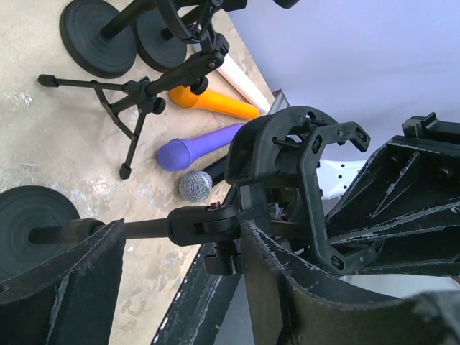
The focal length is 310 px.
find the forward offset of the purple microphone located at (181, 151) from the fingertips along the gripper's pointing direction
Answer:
Approximately 248 mm.
